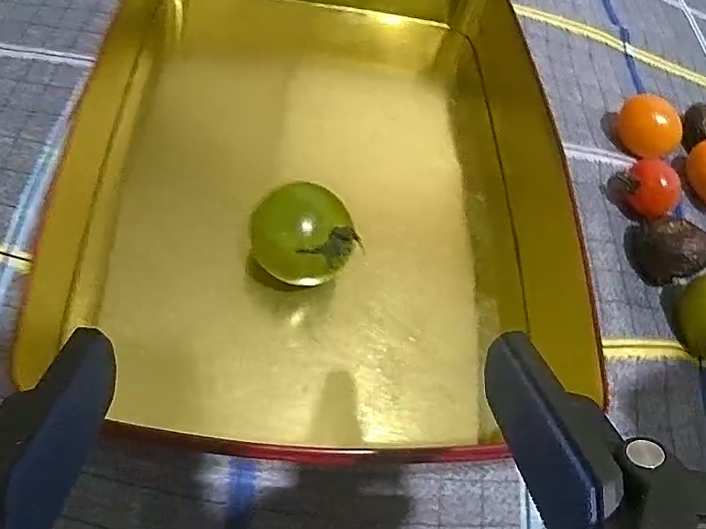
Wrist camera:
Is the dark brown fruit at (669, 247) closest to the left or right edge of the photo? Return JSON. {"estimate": "right"}
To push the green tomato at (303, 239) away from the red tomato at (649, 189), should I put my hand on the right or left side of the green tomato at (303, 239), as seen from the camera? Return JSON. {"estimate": "right"}
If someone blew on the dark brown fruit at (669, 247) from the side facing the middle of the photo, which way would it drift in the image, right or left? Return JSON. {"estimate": "right"}
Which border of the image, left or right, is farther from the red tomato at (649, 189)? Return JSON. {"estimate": "left"}
